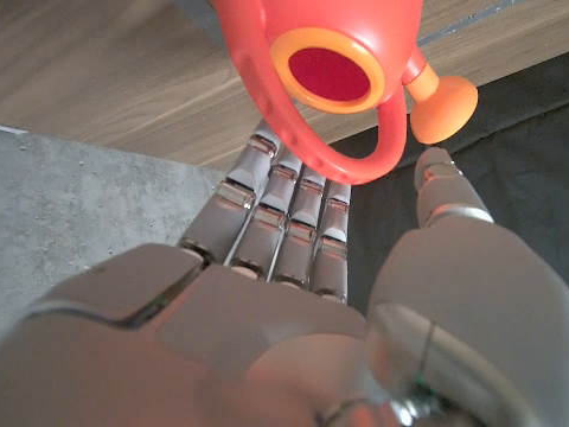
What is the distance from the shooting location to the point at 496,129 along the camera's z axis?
0.470 metres

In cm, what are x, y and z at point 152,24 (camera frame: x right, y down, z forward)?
(-9.0, -12.1, 20.3)

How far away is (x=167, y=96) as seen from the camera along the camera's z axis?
286mm

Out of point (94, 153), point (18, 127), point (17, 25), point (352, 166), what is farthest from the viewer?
point (94, 153)

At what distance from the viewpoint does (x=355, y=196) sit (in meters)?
0.590

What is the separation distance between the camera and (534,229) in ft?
1.485

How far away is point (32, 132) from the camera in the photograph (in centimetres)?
29.0

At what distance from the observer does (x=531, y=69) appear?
442mm

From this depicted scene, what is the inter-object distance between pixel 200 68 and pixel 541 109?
58.9 centimetres

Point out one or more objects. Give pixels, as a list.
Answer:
- loop handle (328,150)

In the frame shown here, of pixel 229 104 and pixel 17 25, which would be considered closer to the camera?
pixel 17 25

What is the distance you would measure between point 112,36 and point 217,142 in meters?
0.215

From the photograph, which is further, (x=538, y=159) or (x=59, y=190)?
(x=538, y=159)

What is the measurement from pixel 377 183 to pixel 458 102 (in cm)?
39.0

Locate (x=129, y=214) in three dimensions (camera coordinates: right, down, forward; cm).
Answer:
(-18.8, 0.1, 35.8)

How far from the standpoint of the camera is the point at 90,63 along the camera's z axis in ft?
0.738

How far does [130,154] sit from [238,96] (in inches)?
6.71

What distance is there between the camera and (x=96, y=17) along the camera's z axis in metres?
0.190
